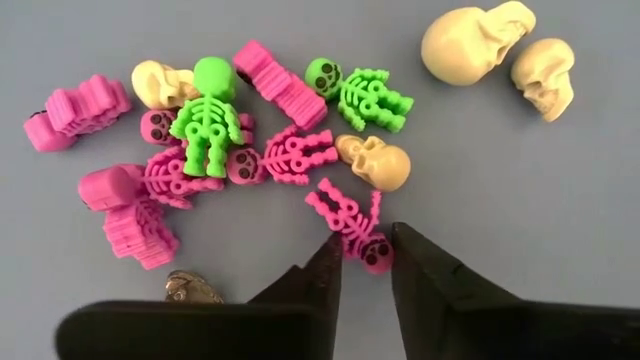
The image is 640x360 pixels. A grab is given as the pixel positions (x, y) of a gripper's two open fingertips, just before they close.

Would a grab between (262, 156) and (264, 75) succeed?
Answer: No

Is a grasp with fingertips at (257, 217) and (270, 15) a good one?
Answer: Yes

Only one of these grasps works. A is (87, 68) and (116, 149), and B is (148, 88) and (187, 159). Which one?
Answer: A

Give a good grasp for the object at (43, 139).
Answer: [[72, 79], [103, 153]]

